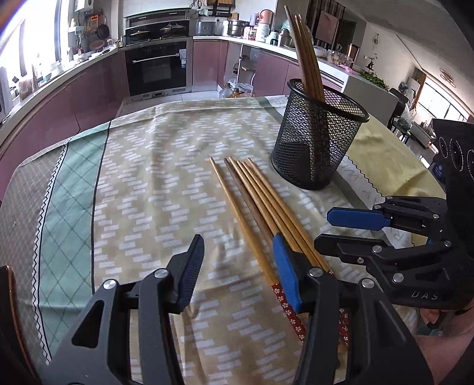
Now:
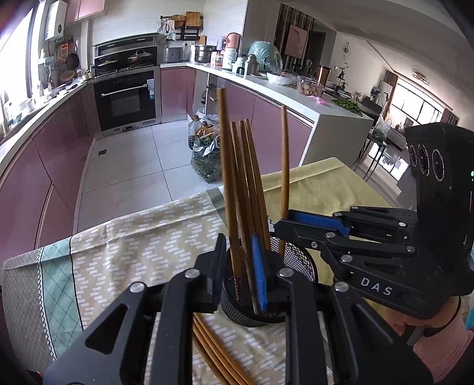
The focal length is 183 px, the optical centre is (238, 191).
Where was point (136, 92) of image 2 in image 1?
[168, 61]
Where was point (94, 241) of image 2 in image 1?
[139, 117]
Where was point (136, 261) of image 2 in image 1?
[182, 128]
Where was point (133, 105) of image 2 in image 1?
[164, 73]
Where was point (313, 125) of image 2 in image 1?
[342, 85]
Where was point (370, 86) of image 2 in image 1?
[398, 81]
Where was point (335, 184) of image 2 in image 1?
hidden
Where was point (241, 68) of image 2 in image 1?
[275, 40]
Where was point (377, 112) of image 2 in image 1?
[404, 102]
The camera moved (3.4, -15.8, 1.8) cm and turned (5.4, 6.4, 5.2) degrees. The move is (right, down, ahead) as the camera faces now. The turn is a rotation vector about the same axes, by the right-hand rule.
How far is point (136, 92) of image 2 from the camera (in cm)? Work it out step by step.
Same point in image 1: (168, 61)
Lens distortion: too large to triangulate
Depth ≈ 164.7 cm
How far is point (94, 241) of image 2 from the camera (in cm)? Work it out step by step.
Same point in image 1: (139, 117)
Lens distortion: too large to triangulate
Depth ≈ 21.3 cm
